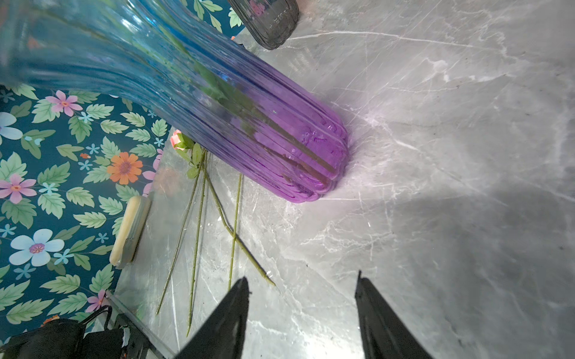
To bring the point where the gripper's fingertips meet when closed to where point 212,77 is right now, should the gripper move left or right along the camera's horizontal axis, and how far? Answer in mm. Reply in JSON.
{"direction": "left", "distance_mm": 59}

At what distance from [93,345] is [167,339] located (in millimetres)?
157

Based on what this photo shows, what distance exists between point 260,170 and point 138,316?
1.610 feet

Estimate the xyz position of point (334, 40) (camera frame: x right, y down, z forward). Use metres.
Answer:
(0.050, -0.186, 0.303)

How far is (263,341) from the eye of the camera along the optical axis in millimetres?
216

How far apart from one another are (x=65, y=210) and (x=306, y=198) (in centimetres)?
77.1

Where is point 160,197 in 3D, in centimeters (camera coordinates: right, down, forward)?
(-40.1, 6.6, 57.7)

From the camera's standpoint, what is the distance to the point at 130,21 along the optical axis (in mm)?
126

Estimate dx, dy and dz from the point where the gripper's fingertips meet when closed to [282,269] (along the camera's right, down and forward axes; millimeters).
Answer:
(-20, 53, 135)

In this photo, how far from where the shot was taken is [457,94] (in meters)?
0.173

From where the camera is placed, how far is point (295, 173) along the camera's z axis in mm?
179

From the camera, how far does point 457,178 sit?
0.505 feet

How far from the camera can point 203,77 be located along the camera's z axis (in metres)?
0.137

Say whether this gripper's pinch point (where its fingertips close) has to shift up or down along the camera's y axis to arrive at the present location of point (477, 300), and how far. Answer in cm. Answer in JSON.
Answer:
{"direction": "down", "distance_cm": 2.5}

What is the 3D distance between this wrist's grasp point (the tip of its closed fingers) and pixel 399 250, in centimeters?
10.6

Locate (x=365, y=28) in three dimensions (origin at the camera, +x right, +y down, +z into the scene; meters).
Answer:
(0.085, -0.179, 0.268)

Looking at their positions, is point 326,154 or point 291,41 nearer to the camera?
point 326,154

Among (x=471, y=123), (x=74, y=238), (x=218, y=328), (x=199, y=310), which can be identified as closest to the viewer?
(x=218, y=328)

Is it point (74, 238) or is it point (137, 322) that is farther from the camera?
point (74, 238)

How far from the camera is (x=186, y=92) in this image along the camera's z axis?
13.9 centimetres

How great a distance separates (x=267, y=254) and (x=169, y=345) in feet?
0.811

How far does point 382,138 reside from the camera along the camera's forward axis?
20.3cm

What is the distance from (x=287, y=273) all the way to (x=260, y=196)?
4.39 inches

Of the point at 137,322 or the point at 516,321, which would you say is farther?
the point at 137,322

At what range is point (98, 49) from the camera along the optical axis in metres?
0.125

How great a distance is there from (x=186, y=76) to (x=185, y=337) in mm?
351

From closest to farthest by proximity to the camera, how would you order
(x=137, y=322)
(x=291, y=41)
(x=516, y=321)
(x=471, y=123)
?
(x=516, y=321), (x=471, y=123), (x=291, y=41), (x=137, y=322)
